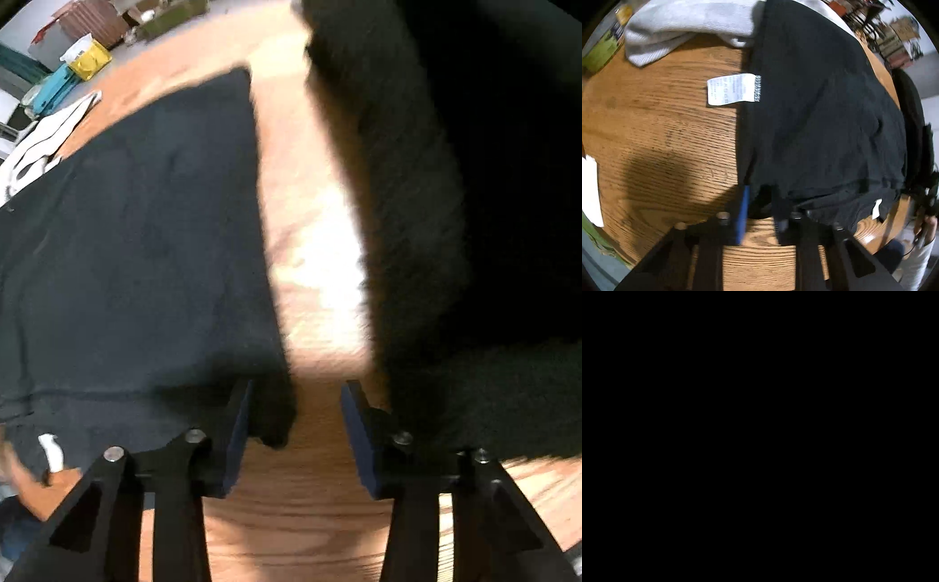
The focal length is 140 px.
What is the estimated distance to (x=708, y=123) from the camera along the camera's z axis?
11.0 cm

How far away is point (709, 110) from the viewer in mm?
110
